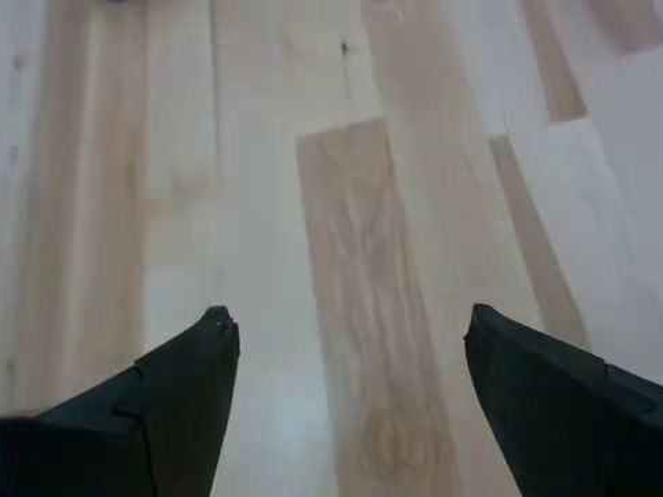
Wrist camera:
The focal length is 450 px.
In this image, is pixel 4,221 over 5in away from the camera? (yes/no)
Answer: Yes
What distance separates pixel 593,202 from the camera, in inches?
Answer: 7.5
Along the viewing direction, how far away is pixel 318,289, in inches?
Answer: 8.0
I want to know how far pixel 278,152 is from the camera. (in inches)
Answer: 9.1
